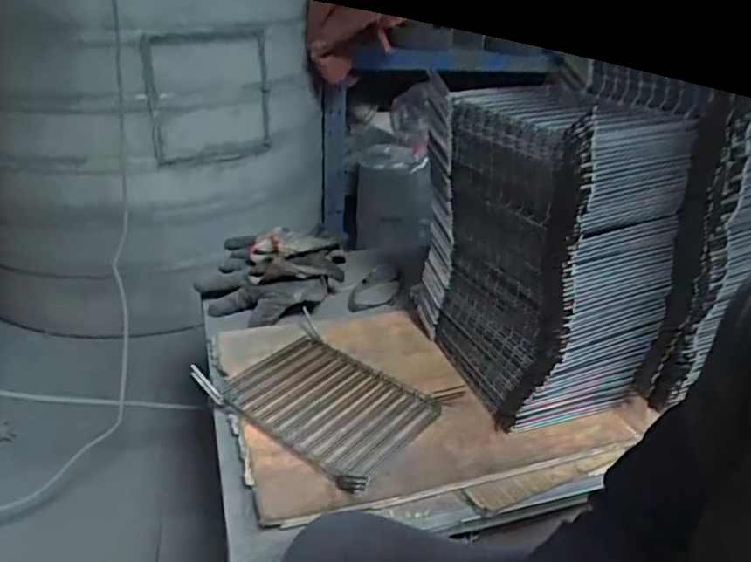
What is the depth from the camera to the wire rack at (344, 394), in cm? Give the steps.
Edge pixels: (191, 365), (368, 485)
Physical span parallel to the image plane ~ 29.0 cm
Apparent span = sqrt((368 - 191)**2 + (485 - 365)**2) = 214 px
Focal length ~ 590 px
Depth = focal length * physical span / apparent span = 590 * 29.0 / 214 = 80.0 cm
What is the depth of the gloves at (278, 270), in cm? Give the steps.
Edge pixels: (194, 288), (345, 255)
Physical span parallel to the image plane ~ 26.7 cm
Apparent span = sqrt((345 - 194)**2 + (288 - 255)**2) = 155 px
Depth = focal length * physical span / apparent span = 590 * 26.7 / 155 = 101.6 cm
